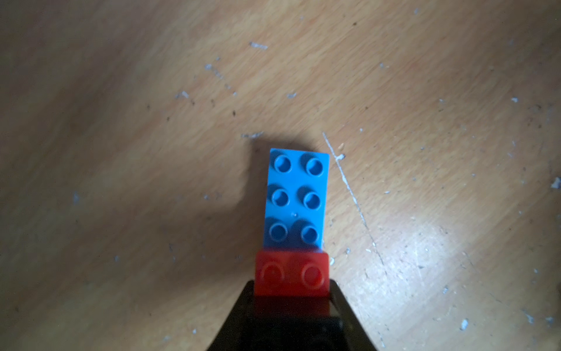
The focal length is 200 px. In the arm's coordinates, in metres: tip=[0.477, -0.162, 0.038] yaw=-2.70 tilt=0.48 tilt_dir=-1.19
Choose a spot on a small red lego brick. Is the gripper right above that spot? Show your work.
Small red lego brick: pixel (291, 273)
Going straight down, the gripper lands at: (287, 288)
Offset right in the picture: about 0.002 m
Offset up in the picture: about 0.013 m
Picture right, in the arm's axes = (cos(yaw), sin(yaw)) = (cos(-2.70), sin(-2.70)) = (-0.904, -0.427)
Picture up, in the arm's axes = (-sin(yaw), cos(yaw)) = (0.427, -0.904)
Move = offset right * picture right + offset up * picture up = 0.002 * (-0.904, -0.427) + 0.013 * (0.427, -0.904) = (0.004, -0.013) m
Target = tip + move = (0.477, -0.162) + (0.004, -0.013) = (0.481, -0.175) m
Distance to move = sqrt(0.004^2 + (-0.013)^2) = 0.014 m
Lined up (within 0.02 m)? 0.014 < 0.02, so yes
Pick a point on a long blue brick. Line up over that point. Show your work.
Long blue brick: pixel (299, 170)
Going straight down, the gripper lands at: (287, 288)
Offset right in the picture: about 0.007 m
Offset up in the picture: about 0.054 m
Picture right, in the arm's axes = (cos(yaw), sin(yaw)) = (cos(-2.70), sin(-2.70)) = (-0.904, -0.427)
Picture up, in the arm's axes = (-sin(yaw), cos(yaw)) = (0.427, -0.904)
Move = offset right * picture right + offset up * picture up = 0.007 * (-0.904, -0.427) + 0.054 * (0.427, -0.904) = (0.017, -0.052) m
Target = tip + move = (0.477, -0.162) + (0.017, -0.052) = (0.494, -0.214) m
Distance to move = sqrt(0.017^2 + (-0.052)^2) = 0.055 m
Already lined up (within 0.02 m)? 0.055 >= 0.02, so no
